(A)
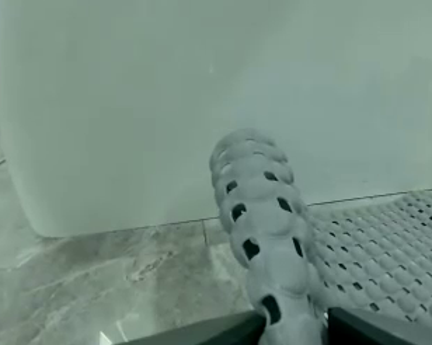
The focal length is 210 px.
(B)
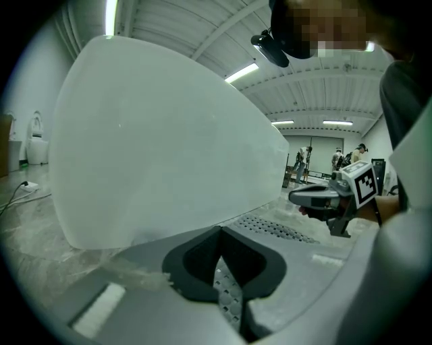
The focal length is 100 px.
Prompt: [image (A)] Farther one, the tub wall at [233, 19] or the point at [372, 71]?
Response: the point at [372, 71]

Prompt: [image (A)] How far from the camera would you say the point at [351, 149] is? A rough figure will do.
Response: 273 millimeters

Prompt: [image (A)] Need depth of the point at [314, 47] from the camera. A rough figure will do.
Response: 211 millimeters

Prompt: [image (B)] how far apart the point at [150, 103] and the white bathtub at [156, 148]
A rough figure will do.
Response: 107 millimeters

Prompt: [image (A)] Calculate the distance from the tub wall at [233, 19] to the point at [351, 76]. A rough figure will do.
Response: 161 millimeters

